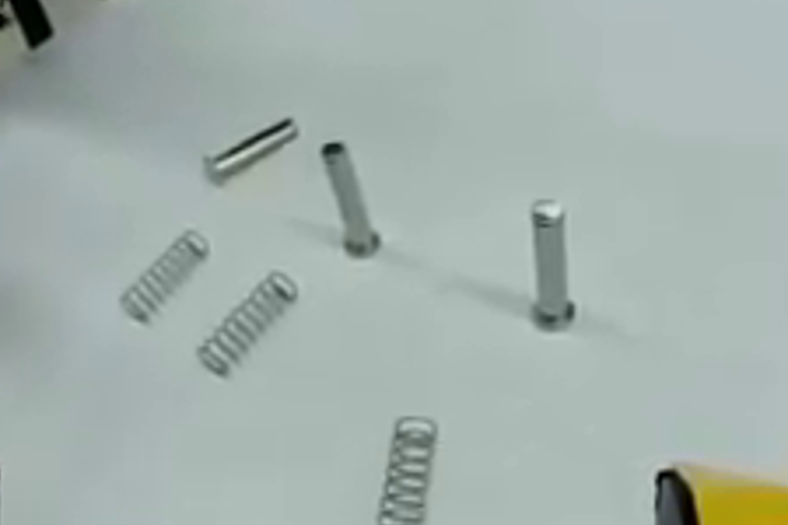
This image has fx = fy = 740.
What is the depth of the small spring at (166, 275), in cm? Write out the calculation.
Actual span ≈ 5.5 cm
Edges: (128, 314), (203, 239)
Span in the image = sqrt((203 - 128)^2 + (314 - 239)^2) = 106 px
Depth = focal length * actual span / span in the image = 740 * 5.5 / 106 = 38.4 cm
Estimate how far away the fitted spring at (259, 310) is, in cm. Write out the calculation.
Actual span ≈ 5.7 cm
Edges: (207, 368), (290, 277)
Span in the image = sqrt((290 - 207)^2 + (368 - 277)^2) = 123 px
Depth = focal length * actual span / span in the image = 740 * 5.7 / 123 = 34.3 cm
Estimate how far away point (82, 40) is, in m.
0.685
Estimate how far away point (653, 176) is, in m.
0.334
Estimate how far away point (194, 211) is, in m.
0.412
